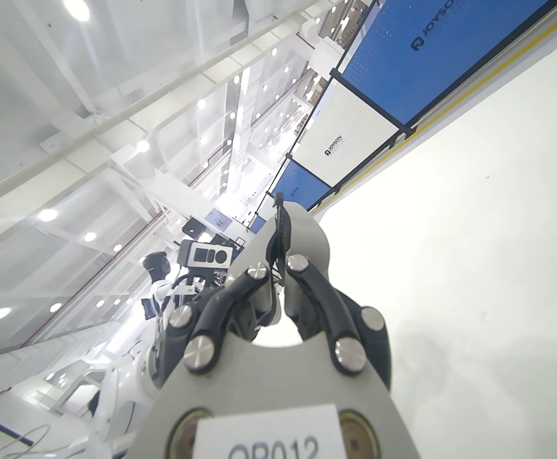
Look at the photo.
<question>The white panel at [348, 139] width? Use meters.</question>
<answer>Around 0.932 m</answer>
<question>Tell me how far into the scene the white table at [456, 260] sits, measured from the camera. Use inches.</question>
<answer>Around 8.5 in</answer>
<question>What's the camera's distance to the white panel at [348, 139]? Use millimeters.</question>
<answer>Around 2606 mm</answer>
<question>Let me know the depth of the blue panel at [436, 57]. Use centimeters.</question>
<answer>Around 168.9 cm</answer>
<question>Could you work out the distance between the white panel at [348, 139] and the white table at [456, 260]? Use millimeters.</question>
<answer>Around 2727 mm</answer>
